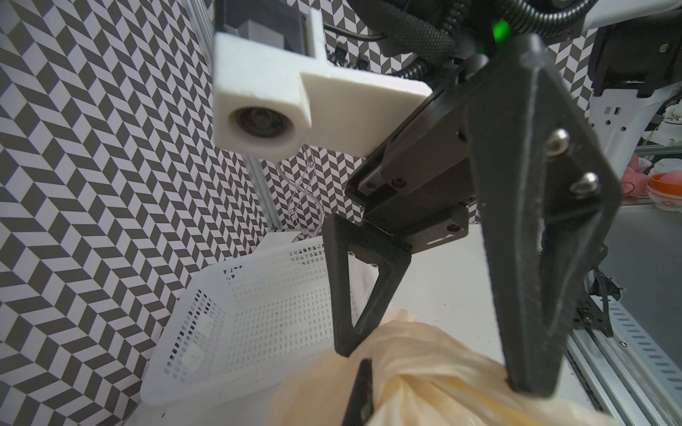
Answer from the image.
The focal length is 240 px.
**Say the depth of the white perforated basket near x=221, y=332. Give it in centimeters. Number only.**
48.0

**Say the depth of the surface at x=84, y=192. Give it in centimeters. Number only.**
35.5

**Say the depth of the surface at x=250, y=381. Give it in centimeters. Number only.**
36.2

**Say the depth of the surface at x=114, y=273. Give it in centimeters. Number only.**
38.9

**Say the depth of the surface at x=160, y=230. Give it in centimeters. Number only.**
46.2

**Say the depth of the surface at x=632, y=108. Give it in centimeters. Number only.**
27.9

